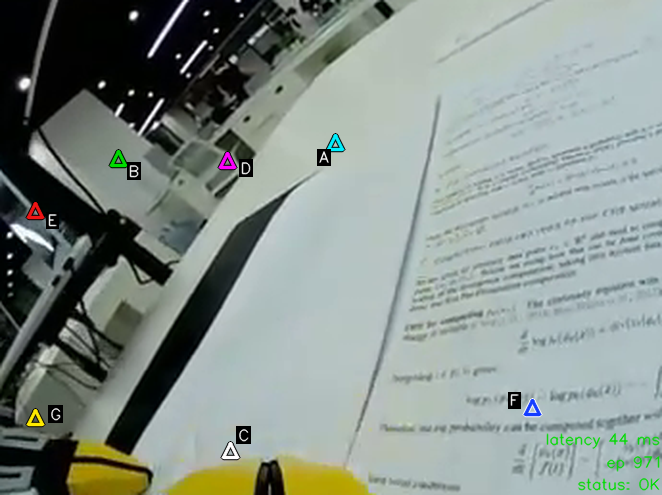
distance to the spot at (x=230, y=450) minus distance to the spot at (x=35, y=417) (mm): -1048
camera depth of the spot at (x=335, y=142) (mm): 405
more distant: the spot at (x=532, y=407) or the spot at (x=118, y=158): spot at (x=118, y=158)
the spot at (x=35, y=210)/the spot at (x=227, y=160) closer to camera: spot at (x=35, y=210)
